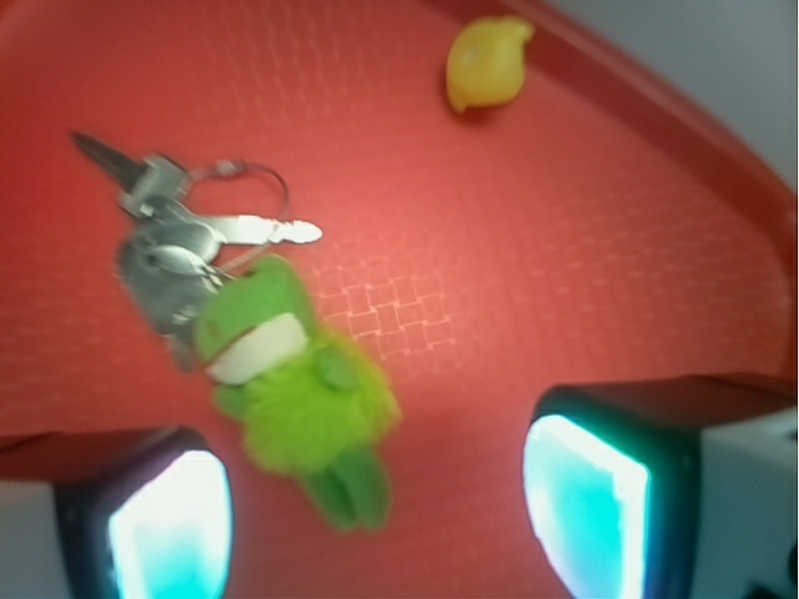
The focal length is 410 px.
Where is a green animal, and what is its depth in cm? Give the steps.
Position in the image: (315, 404)
Edges: (214, 296), (390, 500)
Span in the image = sqrt((390 - 214)^2 + (500 - 296)^2) = 269 px
Actual span ≈ 7.1 cm
Depth = focal length * actual span / span in the image = 410 * 7.1 / 269 = 10.8 cm
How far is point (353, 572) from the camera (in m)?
0.13
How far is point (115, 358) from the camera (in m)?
0.13
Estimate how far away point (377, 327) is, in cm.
13.9
